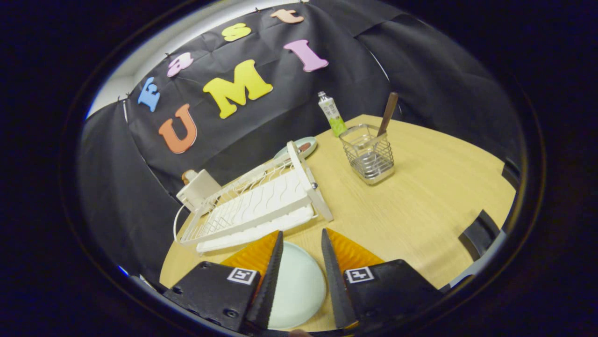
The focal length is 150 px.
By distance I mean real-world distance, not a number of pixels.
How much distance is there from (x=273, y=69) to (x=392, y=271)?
95.4 centimetres

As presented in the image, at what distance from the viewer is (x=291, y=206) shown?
0.731 ft

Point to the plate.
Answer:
[296,288]

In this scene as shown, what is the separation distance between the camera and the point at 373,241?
0.176 metres

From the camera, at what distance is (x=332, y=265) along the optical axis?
0.080m

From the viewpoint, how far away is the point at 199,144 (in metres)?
0.751

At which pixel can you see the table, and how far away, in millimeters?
(420, 196), 189 millimeters

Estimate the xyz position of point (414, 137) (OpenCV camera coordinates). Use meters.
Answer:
(0.325, -0.116, 0.338)

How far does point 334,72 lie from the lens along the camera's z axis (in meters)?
0.672

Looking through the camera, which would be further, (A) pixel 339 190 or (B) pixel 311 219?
(A) pixel 339 190

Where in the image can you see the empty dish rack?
[257,206]

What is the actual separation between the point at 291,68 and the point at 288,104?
25.9cm

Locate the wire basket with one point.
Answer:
[368, 154]

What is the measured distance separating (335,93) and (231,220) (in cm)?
86.0

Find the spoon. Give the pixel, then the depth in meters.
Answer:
[387, 112], 0.196 meters

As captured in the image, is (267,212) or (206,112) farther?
(206,112)

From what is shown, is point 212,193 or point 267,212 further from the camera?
point 212,193

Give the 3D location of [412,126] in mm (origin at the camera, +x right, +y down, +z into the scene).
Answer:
(380, -183, 394)

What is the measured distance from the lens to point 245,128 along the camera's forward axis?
0.769 metres

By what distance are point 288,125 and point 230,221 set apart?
627mm

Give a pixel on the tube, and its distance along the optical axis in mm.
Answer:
(332,114), 522 mm

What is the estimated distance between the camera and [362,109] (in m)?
0.783

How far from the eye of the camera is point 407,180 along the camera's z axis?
236 mm
